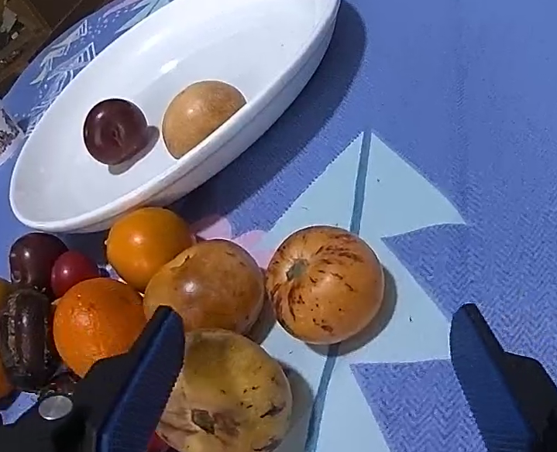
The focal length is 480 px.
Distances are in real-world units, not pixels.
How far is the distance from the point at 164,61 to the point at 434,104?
0.779 feet

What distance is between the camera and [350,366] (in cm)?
15.0

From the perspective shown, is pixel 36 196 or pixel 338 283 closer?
pixel 338 283

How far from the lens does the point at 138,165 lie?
0.901 feet

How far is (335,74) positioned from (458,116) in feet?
0.274

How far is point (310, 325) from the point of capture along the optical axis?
14.2 cm

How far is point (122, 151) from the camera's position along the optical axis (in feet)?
0.878

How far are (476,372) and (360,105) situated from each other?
0.535ft

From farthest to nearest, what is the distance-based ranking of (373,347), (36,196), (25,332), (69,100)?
1. (69,100)
2. (36,196)
3. (25,332)
4. (373,347)

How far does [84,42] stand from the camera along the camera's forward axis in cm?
56.1

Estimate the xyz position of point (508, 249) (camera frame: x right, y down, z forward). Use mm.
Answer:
(77, 9, 147)

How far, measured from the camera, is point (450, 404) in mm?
127

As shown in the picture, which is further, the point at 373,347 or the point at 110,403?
the point at 373,347

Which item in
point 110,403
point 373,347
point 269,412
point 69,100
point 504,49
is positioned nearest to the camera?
point 110,403

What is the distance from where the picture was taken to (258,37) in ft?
1.011

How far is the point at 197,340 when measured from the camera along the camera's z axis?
0.447ft

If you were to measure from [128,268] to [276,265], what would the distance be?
68 mm

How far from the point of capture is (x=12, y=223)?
0.343m

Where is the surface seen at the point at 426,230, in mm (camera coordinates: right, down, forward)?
(53, 2, 167)

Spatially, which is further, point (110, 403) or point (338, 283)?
point (338, 283)

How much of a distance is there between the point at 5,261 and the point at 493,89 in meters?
0.334

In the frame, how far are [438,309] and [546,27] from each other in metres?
0.161

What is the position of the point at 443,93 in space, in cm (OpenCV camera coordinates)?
(7.6, -6.1, 20.5)
